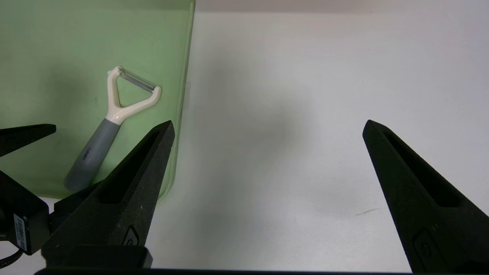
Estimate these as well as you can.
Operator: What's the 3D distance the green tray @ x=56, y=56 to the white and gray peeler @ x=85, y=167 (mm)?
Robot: 149
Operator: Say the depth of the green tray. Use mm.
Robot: 298
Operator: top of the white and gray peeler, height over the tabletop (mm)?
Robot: 21
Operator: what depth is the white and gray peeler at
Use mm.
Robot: 258
